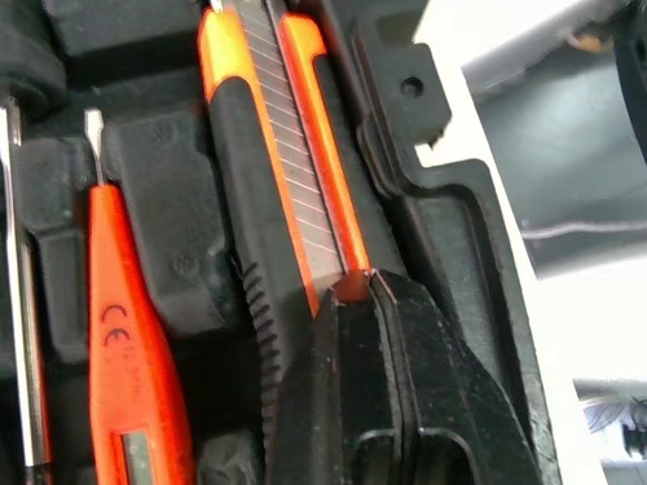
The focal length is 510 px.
Judging by eye, the slim orange screwdriver near (127, 377) is ninety-five millimetres from the camera.
The camera depth at the utility knife near (291, 145) is one hundred eight millimetres.
The range from the camera to point (630, 296) is two hundred seventy-nine millimetres.
